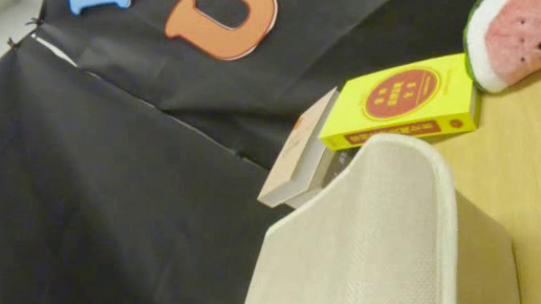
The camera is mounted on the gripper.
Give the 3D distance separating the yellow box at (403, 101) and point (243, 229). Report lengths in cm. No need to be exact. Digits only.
74
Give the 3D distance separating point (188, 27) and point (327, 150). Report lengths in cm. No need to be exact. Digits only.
66
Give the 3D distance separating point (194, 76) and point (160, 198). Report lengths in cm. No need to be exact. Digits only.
44
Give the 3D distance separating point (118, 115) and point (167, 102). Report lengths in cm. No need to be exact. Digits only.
18
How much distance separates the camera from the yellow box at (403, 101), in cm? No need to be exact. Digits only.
50
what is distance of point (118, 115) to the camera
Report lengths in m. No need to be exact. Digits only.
1.10
